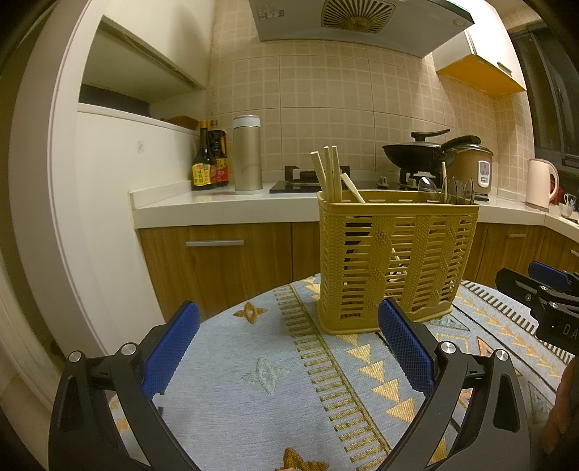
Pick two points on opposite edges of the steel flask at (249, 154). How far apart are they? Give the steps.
True span ~ 7.1 cm
Edge pixels: (232, 155), (261, 154)
Span in the image = sqrt((261 - 232)**2 + (155 - 154)**2) = 29 px
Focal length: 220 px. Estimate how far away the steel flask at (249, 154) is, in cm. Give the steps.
Depth = focal length * true span / span in the image = 220 * 7.1 / 29 = 53.9 cm
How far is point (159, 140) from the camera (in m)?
0.554
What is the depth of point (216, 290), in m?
0.529
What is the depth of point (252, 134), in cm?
49.7
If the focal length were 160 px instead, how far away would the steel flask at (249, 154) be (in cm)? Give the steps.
Depth = focal length * true span / span in the image = 160 * 7.1 / 29 = 39.2 cm
